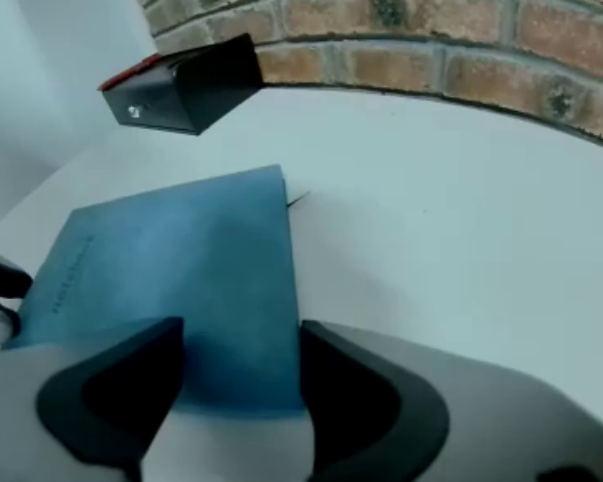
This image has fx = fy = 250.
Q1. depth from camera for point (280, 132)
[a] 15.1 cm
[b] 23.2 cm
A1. [b]

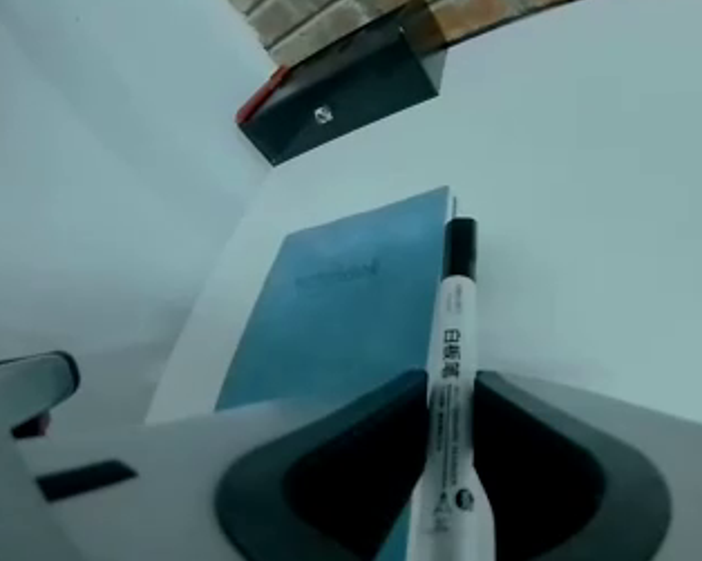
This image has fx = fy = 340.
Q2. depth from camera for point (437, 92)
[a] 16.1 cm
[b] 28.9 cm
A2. [b]

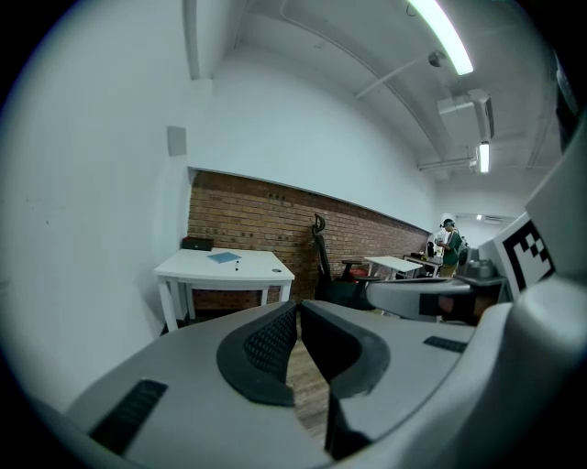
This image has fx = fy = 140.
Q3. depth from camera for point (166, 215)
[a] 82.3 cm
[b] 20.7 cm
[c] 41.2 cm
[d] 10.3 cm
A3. [a]

